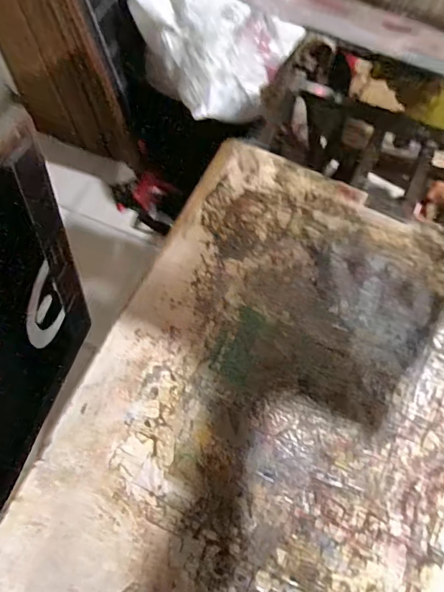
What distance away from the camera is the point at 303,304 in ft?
2.434

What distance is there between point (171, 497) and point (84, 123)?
4.100 feet

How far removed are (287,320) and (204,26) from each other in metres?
0.721

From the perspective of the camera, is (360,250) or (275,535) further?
(360,250)

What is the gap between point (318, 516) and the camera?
63.5 centimetres

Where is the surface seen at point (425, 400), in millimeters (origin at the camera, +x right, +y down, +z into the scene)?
(296, 153, 703)

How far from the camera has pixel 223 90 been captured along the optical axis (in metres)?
1.124

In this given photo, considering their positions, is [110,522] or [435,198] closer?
[110,522]

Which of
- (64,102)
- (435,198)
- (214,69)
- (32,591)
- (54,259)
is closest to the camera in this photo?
(32,591)

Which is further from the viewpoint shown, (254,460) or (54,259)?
(54,259)

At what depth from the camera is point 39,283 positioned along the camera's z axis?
905mm

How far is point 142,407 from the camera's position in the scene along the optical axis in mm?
667

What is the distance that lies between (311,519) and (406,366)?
262mm

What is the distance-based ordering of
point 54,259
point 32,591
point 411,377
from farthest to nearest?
1. point 54,259
2. point 411,377
3. point 32,591

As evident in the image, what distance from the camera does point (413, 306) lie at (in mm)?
757

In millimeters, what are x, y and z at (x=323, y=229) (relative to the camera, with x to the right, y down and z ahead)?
(168, -109, 790)

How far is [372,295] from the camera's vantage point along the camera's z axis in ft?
2.483

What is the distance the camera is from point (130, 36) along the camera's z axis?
1.234 metres

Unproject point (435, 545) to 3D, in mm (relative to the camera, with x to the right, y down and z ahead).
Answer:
(281, 329, 636)

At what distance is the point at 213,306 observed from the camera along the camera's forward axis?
0.732 meters

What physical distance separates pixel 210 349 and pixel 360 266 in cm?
27.8

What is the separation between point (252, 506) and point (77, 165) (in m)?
1.286

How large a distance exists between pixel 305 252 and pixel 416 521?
1.358 ft
